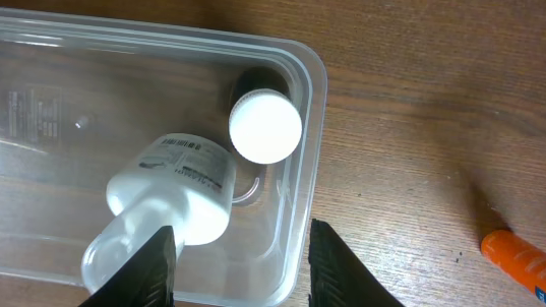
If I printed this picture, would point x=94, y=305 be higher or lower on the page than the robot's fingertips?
lower
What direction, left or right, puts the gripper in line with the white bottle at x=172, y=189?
left
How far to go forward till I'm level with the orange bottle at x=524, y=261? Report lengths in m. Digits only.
0.090
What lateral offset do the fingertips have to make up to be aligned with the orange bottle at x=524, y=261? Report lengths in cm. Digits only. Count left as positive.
-19.7
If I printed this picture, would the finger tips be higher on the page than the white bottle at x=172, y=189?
no
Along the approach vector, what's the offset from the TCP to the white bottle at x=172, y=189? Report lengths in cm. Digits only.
5.5
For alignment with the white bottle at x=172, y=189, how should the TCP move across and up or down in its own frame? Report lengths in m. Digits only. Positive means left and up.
(0.026, -0.021)
